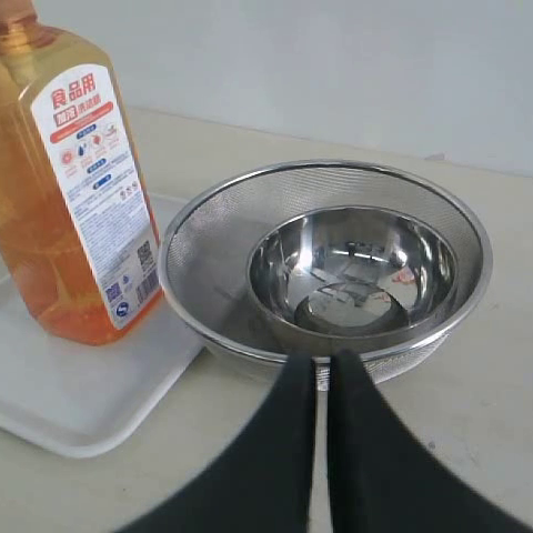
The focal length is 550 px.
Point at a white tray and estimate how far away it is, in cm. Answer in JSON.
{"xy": [74, 399], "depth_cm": 36.2}
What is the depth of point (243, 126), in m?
0.696
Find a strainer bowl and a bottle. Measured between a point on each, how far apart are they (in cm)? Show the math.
Strainer bowl: pixel (214, 238), depth ~ 41.0 cm
Bottle: pixel (59, 194), depth ~ 31.9 cm
Offset across the image ~ 7.5 cm
Depth offset = 41.0 - 31.9 = 9.1 cm
Total distance = sqrt(offset across the image**2 + depth offset**2) = sqrt(7.5**2 + 9.1**2) = 11.8 cm
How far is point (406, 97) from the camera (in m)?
0.599
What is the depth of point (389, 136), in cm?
63.4
